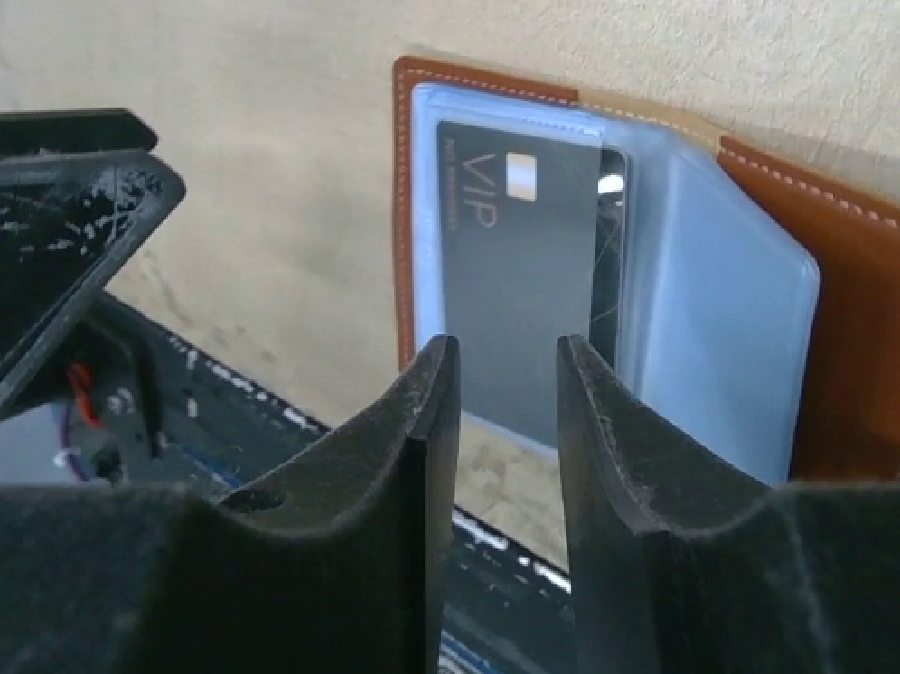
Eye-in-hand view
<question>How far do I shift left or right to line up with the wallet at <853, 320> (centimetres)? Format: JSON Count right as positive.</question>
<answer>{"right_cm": 6.6}</answer>
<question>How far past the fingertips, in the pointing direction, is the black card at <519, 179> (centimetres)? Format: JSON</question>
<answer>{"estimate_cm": 5.3}</answer>
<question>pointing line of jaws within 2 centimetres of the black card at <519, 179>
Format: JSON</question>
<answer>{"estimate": true}</answer>
